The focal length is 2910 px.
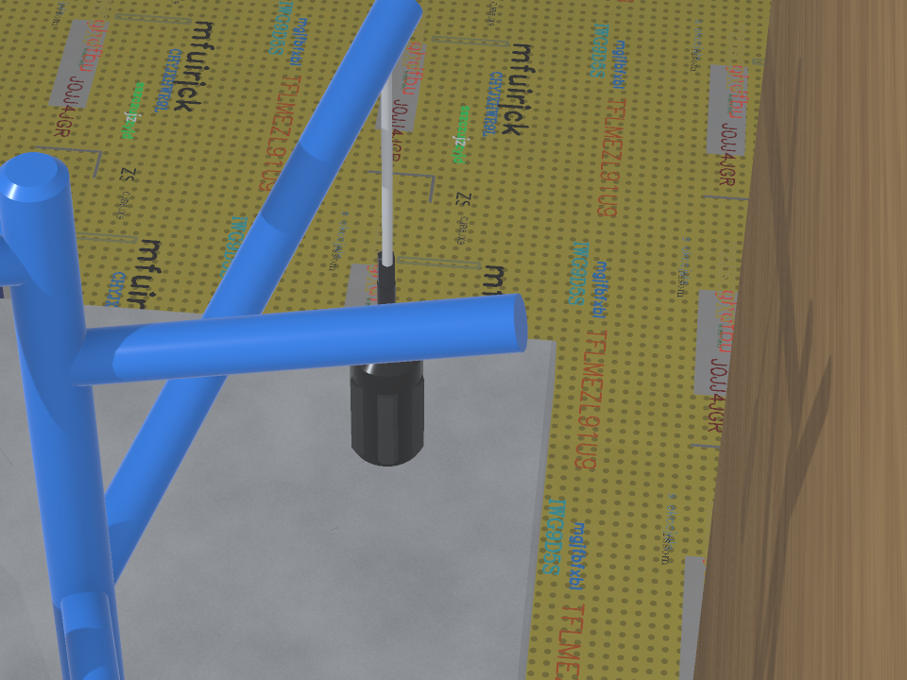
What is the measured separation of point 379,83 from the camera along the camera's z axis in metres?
0.681

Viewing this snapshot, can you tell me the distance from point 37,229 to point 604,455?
178.4 centimetres

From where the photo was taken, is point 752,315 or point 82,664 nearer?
point 82,664

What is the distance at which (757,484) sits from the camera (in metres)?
0.857

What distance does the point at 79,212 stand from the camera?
8.206ft

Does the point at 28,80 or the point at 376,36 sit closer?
the point at 376,36

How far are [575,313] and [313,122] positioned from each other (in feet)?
5.754

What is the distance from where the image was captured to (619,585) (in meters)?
2.218

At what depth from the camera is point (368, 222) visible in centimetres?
249.7

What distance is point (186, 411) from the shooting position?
64.0 cm

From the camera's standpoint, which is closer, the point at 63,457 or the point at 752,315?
the point at 63,457

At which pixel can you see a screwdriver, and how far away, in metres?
[387, 399], 0.769 metres

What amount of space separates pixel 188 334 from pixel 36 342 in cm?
2.9

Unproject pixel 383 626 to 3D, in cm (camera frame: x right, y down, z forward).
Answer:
(-2.5, 10.1, 102.9)

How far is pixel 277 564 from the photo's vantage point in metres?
1.049

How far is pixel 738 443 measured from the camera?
1.009 metres

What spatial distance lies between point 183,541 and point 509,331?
20.68 inches

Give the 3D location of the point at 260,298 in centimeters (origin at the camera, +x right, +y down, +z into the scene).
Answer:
(-4.3, -0.9, 65.5)
